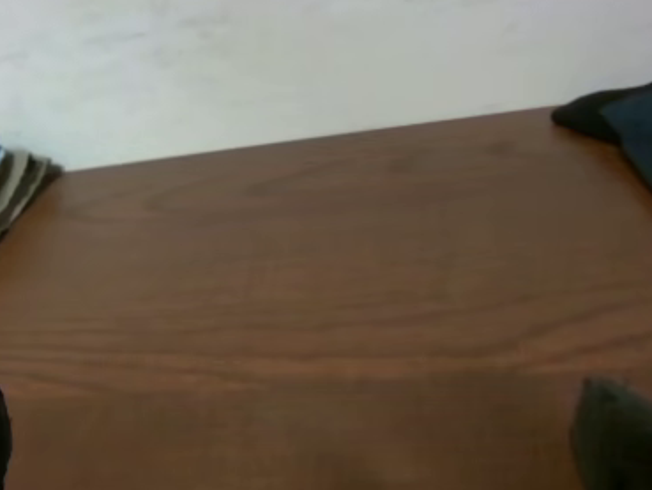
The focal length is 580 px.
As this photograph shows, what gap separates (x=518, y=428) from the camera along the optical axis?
285mm

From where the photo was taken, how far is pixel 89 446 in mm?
313

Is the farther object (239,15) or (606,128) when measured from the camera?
(239,15)

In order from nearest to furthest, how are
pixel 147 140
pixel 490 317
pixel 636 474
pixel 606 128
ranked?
pixel 636 474, pixel 490 317, pixel 606 128, pixel 147 140

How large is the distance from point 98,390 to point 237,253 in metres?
0.15

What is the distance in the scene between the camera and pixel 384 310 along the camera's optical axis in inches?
14.53

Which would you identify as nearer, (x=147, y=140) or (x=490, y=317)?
(x=490, y=317)

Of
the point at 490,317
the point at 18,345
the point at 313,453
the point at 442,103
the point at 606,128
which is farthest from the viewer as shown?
the point at 442,103

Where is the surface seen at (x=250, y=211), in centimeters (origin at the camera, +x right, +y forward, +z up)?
(-6.7, 50.0, 3.0)

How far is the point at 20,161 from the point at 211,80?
231 mm

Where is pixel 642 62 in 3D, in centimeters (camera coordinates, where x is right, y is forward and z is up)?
(28.5, 52.8, 16.5)

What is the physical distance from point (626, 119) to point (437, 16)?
183 mm

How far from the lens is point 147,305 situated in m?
0.41

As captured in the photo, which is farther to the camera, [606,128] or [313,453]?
[606,128]

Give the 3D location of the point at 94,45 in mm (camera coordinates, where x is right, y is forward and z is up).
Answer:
(-235, 557, 203)

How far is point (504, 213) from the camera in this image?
17.18 inches

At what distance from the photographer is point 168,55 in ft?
1.83

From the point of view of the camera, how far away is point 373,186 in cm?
50.0

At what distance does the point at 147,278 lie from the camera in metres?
0.44

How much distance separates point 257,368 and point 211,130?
334 mm

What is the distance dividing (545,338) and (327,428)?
0.13m

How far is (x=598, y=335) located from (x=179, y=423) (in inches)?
9.27

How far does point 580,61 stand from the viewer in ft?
1.75
